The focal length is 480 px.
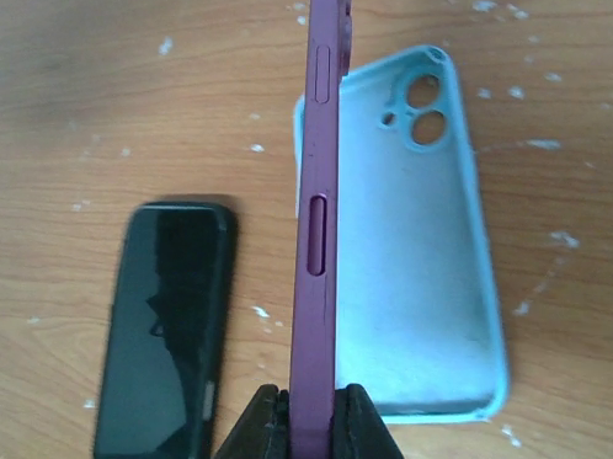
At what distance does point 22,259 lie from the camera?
13.46 inches

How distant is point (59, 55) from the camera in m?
0.364

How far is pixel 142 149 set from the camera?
0.298 metres

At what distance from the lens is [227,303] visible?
24.2 cm

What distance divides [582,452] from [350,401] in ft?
0.409

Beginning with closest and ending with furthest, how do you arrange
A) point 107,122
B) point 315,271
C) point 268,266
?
point 315,271
point 268,266
point 107,122

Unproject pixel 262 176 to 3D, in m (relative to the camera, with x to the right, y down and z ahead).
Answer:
(-0.022, -0.027, 0.248)

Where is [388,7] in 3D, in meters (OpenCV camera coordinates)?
(0.039, -0.105, 0.229)

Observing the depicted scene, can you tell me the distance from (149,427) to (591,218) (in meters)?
0.221

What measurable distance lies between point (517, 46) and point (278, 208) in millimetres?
126

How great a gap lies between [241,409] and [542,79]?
0.639ft

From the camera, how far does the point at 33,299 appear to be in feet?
1.073

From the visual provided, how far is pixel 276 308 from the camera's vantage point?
0.230m

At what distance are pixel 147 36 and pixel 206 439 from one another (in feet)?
0.821

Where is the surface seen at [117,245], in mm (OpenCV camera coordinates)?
(-116, 10, 294)

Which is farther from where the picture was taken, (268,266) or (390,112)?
(268,266)

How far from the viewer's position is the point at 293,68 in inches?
9.87

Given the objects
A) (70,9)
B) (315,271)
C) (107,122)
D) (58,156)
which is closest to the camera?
(315,271)

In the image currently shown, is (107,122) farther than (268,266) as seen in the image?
Yes

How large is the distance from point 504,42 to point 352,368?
0.489 ft

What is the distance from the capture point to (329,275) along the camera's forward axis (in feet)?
0.271

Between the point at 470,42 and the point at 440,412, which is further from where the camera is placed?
the point at 470,42

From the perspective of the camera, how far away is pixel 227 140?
26.5 cm
